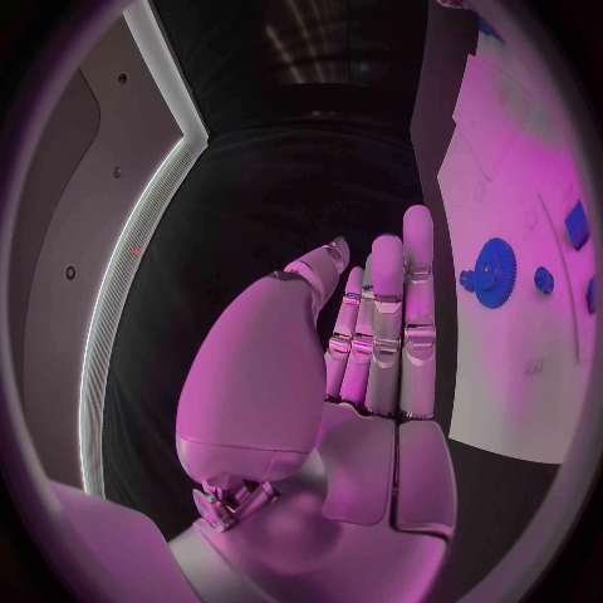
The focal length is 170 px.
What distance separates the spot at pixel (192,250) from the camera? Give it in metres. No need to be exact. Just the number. 0.80
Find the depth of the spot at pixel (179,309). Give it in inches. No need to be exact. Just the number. 28
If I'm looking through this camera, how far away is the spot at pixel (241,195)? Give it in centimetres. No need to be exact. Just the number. 84
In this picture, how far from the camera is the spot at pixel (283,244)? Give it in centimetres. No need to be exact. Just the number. 70
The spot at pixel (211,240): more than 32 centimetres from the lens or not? yes
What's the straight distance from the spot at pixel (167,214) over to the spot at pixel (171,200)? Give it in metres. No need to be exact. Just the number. 0.14
